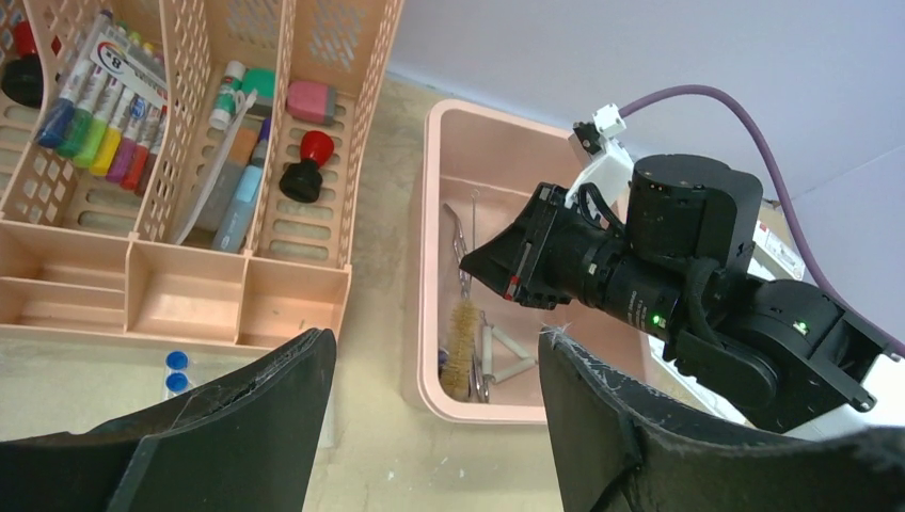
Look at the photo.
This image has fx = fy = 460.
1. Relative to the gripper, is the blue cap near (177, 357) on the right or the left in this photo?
Left
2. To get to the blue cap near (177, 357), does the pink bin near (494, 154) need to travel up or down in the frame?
Down
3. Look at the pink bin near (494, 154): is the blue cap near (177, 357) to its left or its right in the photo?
Left
